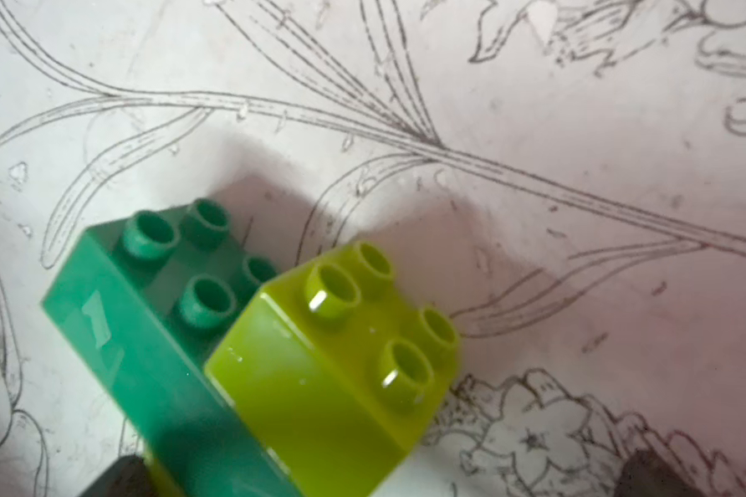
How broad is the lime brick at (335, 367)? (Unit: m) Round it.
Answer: 0.03 m
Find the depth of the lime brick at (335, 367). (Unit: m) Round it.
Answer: 0.08 m
